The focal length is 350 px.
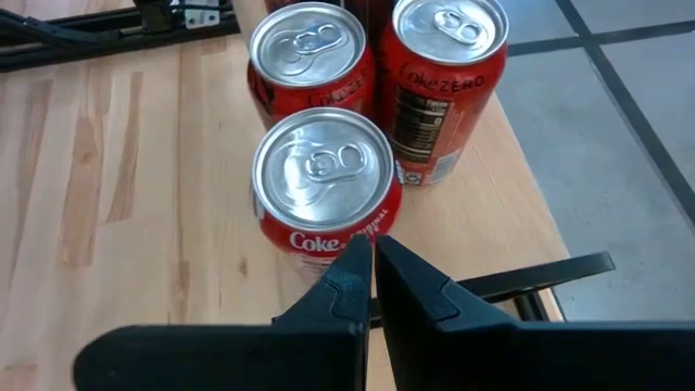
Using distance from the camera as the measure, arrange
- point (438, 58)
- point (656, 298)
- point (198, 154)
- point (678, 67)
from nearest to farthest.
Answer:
point (438, 58), point (198, 154), point (656, 298), point (678, 67)

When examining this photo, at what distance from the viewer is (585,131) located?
54.67 inches

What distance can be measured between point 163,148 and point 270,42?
358 millimetres

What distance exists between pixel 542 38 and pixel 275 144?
187.8 cm

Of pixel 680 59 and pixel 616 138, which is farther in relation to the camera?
pixel 680 59

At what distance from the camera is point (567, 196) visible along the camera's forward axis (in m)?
1.27

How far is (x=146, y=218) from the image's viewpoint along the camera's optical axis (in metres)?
0.42

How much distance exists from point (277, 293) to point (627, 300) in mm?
1251

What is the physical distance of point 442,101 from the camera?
169mm

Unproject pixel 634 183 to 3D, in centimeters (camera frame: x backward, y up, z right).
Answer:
(-129.1, 3.1, 107.2)

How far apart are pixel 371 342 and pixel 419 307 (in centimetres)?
32.9

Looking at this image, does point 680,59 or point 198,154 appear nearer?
point 198,154

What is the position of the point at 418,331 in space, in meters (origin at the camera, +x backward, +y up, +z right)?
(-0.064, -0.026, 0.013)

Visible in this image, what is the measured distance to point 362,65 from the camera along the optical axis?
162 mm

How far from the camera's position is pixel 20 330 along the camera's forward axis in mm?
370

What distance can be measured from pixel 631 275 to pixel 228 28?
4.548ft

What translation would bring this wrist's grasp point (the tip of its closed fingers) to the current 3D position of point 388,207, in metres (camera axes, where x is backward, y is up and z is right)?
(-0.025, 0.012, 0.006)

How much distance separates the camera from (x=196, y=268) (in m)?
0.39

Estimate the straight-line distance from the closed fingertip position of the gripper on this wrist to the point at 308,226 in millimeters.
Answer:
31

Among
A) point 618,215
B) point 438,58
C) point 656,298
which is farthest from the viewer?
point 618,215

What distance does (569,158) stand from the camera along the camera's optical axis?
134.0 cm

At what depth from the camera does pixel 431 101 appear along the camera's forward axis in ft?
0.56

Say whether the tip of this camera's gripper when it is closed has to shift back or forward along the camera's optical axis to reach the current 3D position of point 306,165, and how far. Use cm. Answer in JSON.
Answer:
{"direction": "forward", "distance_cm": 2.8}

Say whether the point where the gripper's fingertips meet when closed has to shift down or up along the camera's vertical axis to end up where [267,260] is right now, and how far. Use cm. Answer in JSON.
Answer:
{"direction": "down", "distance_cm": 5.8}

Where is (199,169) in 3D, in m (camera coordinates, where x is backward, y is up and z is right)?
(-0.444, 0.027, -0.185)

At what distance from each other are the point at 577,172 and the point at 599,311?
502mm

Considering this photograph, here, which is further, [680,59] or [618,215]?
[680,59]
